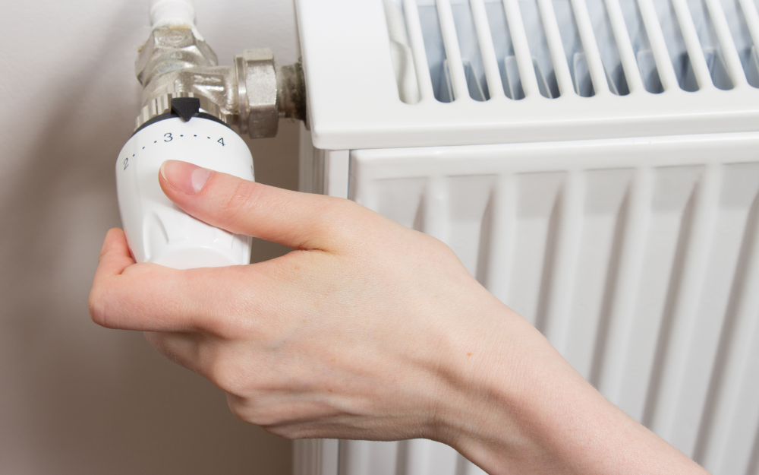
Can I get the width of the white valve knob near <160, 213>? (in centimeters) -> 4.6 centimeters
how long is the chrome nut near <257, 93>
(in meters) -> 0.032 meters
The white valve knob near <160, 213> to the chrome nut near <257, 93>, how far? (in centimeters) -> 7.4 centimeters
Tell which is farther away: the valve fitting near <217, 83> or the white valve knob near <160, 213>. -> the valve fitting
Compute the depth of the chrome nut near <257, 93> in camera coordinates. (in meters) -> 0.299 meters
